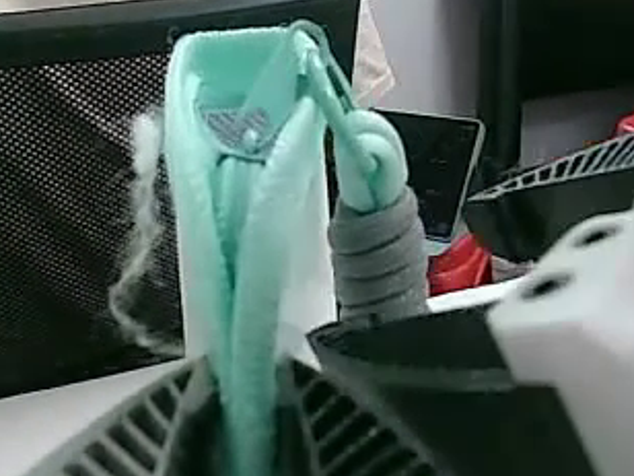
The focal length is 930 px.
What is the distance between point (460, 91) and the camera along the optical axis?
9.228ft

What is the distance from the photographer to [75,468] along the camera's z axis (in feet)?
0.34

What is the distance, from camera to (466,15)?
272.1 cm

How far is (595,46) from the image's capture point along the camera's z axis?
2500 millimetres

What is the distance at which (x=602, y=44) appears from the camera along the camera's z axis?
2503 mm

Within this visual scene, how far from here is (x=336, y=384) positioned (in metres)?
0.12

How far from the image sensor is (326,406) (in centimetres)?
11.8
